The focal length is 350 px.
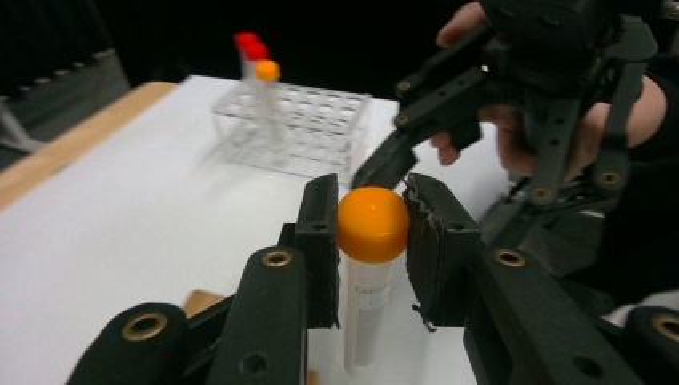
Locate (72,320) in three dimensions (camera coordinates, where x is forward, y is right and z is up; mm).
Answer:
(268, -207, -98)

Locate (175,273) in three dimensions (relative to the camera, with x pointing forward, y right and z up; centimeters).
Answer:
(29.8, -14.1, -6.9)

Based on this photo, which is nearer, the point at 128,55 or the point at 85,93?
the point at 128,55

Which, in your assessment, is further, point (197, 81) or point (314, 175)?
point (197, 81)

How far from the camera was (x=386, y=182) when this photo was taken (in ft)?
0.600

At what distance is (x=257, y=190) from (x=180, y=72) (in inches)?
51.27

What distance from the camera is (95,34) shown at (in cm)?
216.0

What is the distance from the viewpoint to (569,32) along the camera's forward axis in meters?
0.142

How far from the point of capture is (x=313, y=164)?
0.404m

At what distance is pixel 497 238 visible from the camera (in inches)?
5.28

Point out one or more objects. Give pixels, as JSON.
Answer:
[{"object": "orange-capped tube", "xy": [369, 302]}]

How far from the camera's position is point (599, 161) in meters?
0.132

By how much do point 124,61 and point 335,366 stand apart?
5.078 ft

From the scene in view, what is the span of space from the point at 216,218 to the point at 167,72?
1331 mm

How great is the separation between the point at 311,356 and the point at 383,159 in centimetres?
15.6

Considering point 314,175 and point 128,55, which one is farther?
point 128,55

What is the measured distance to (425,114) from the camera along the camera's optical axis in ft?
0.574

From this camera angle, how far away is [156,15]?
127.3cm
